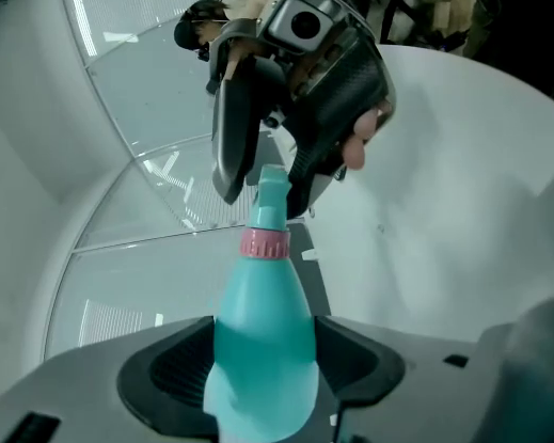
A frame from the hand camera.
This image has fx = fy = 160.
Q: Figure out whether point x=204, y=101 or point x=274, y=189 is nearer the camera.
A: point x=274, y=189
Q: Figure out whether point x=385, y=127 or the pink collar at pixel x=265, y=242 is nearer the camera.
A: the pink collar at pixel x=265, y=242
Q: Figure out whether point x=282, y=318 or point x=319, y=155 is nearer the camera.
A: point x=282, y=318
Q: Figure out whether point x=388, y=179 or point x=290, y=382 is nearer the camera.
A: point x=290, y=382
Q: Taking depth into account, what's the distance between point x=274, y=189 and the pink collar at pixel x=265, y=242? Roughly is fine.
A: 28 millimeters
